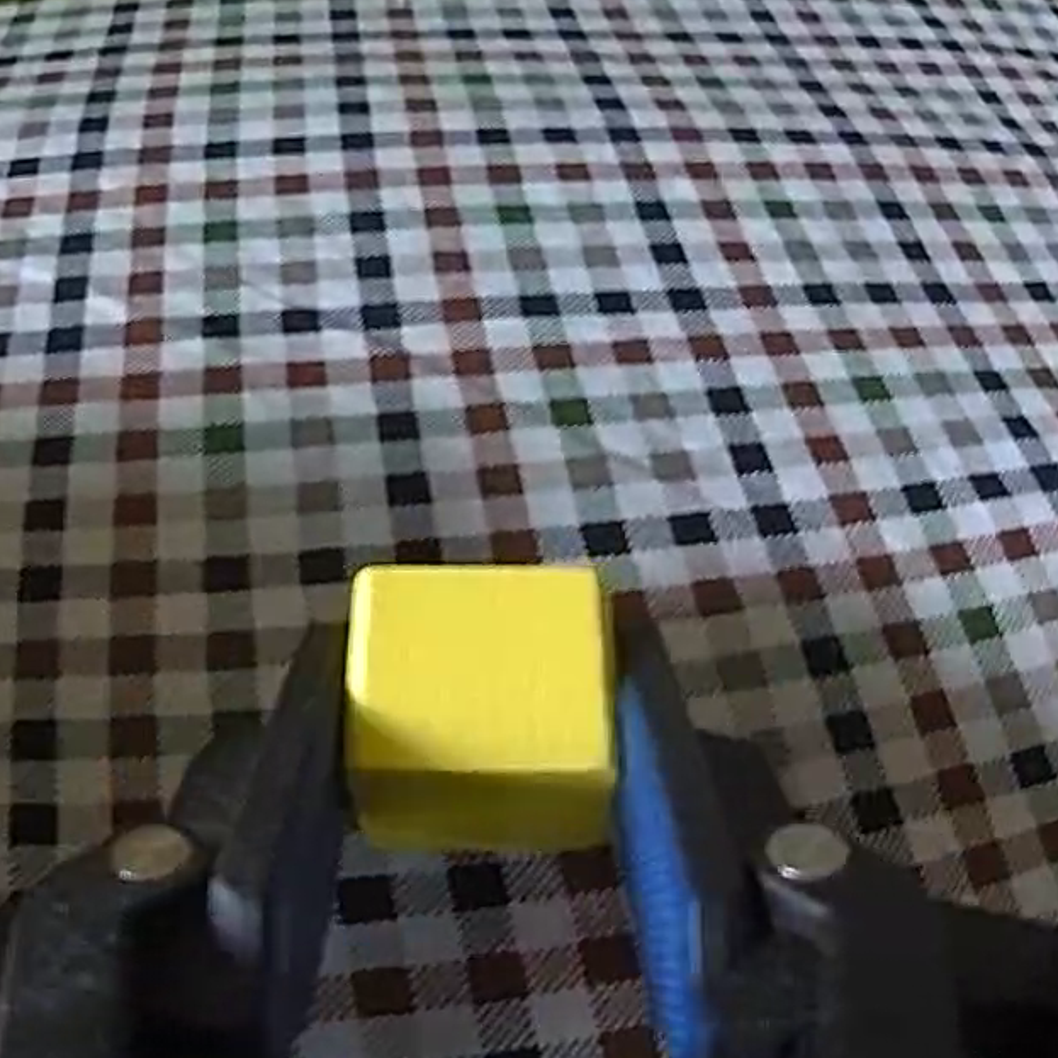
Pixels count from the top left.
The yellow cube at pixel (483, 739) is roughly 1.1 inches across.
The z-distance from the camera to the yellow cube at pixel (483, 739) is 3.9 inches.
